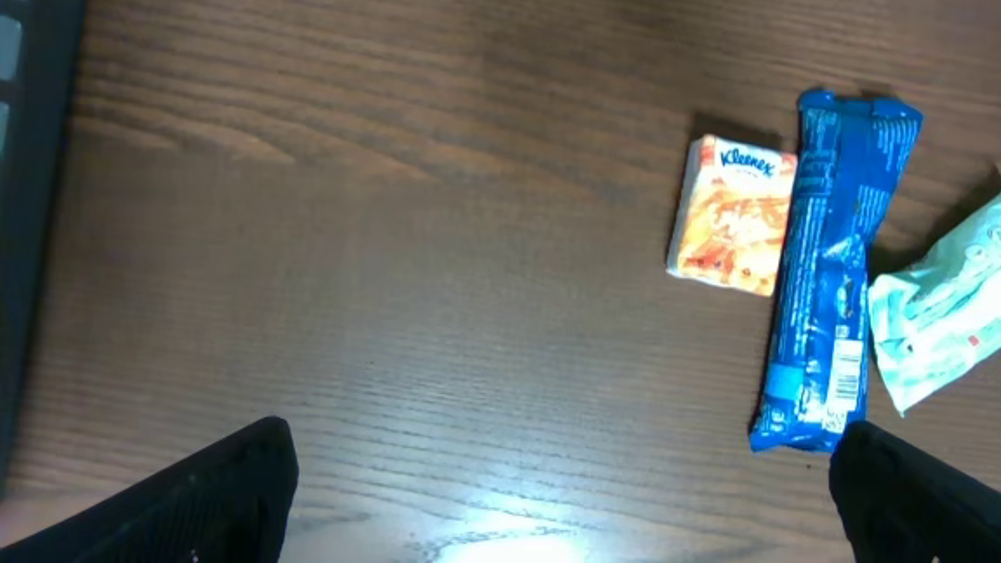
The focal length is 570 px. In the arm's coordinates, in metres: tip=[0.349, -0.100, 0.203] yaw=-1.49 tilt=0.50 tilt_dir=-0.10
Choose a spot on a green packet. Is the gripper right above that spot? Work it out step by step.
Green packet: at (956, 304)
Where the gripper would land: (522, 329)
Gap right in the picture ≈ 0.217 m
Gap up in the picture ≈ 0.015 m
Picture right, in the arm's axes = (cos(yaw), sin(yaw)) = (cos(-1.49), sin(-1.49)) = (0.081, -0.997)
Picture up, in the arm's axes = (-sin(yaw), cos(yaw)) = (0.997, 0.081)
Move = gap right × picture right + gap up × picture up = 0.217 × (0.081, -0.997) + 0.015 × (0.997, 0.081) = (0.033, -0.215) m
Goal = tip + move = (0.349, -0.100) + (0.033, -0.215) = (0.382, -0.315) m
Distance to move = √(0.033² + (-0.215)²) = 0.218 m
Lined up (within 0.02 m)? 0.218 ≥ 0.02, so no
